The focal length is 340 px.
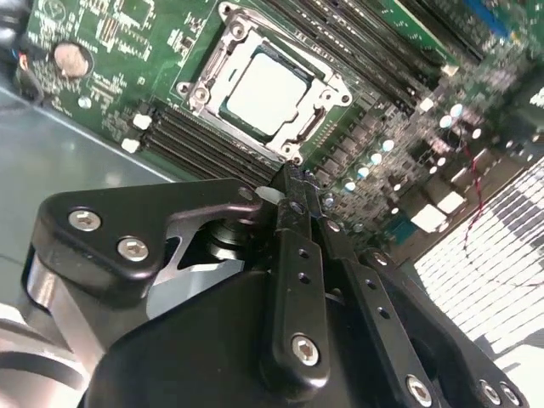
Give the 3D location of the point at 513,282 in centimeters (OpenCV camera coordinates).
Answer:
(14.0, 4.6, 19.2)

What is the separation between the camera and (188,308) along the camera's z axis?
68 mm

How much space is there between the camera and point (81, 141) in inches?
8.97

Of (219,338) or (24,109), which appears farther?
(24,109)

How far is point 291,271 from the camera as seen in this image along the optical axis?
82 millimetres

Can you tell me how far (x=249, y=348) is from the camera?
0.07 meters

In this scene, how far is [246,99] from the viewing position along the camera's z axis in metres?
0.22

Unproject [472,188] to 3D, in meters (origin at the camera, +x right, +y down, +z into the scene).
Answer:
(0.149, -0.010, 0.247)

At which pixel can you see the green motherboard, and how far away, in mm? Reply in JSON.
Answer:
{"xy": [128, 34], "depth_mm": 207}

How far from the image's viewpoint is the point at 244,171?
25.5cm

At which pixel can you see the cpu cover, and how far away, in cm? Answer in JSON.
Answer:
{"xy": [205, 82], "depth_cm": 21.8}

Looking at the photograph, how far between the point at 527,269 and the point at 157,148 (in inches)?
9.71

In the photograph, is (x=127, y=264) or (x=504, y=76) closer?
(x=127, y=264)

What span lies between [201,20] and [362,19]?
0.10 meters

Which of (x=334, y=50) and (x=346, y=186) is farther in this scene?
(x=346, y=186)

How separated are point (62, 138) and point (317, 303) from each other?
21.4cm

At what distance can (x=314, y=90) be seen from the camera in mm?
218

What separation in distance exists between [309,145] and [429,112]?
0.283 feet

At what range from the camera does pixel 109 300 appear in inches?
2.66
